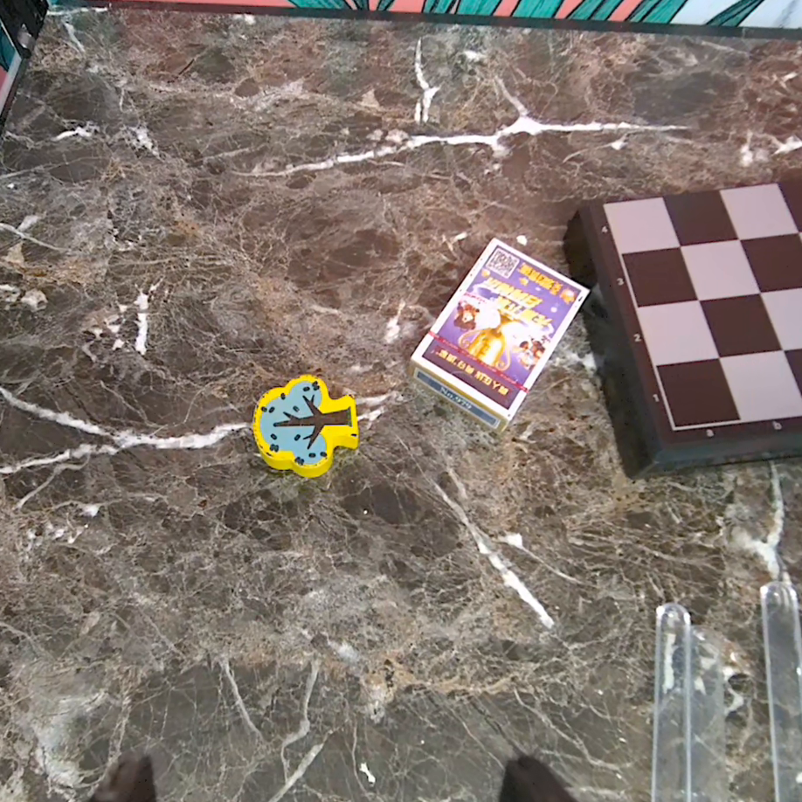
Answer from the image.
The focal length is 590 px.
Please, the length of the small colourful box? Around 93 mm
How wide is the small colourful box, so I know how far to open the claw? Around 59 mm
